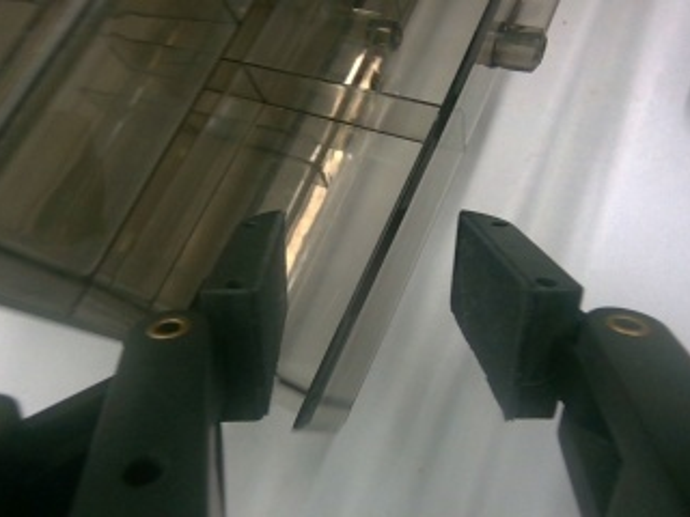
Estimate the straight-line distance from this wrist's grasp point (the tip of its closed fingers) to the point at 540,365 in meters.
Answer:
0.043

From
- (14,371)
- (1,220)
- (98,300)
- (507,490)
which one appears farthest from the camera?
(14,371)

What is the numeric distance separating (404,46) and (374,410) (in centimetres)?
14.3

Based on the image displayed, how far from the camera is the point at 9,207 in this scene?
81 mm

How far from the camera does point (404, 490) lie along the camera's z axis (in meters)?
0.131

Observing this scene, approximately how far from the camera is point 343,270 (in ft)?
0.531

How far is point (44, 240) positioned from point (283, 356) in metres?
0.086

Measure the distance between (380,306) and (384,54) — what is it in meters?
0.108

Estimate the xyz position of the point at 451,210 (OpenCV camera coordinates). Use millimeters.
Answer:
(36, -17, 159)

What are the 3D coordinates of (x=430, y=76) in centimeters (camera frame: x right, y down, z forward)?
(3.3, -7.1, 18.2)

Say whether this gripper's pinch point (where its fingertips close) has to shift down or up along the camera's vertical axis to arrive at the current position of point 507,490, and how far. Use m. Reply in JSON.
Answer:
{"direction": "down", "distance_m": 0.055}

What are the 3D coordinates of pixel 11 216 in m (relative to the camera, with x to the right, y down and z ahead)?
(-0.059, -0.008, 0.082)

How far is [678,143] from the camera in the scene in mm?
145

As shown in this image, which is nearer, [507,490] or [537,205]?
[507,490]

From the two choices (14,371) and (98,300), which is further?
(14,371)

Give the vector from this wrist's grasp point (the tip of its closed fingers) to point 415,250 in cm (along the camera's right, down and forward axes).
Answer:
(1.4, -0.9, 4.4)

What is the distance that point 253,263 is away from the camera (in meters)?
0.085

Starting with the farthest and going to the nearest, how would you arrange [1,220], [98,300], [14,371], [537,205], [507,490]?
[14,371] → [537,205] → [507,490] → [98,300] → [1,220]

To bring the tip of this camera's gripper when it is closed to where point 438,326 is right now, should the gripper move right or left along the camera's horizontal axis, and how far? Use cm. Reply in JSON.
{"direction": "right", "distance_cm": 2.0}

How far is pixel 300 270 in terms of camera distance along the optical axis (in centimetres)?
16.7

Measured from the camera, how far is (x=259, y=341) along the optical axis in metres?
0.077

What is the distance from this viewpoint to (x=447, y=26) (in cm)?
18.9

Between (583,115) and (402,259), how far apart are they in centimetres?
7.9

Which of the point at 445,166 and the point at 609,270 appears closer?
the point at 609,270

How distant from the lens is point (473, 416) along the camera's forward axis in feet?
0.435
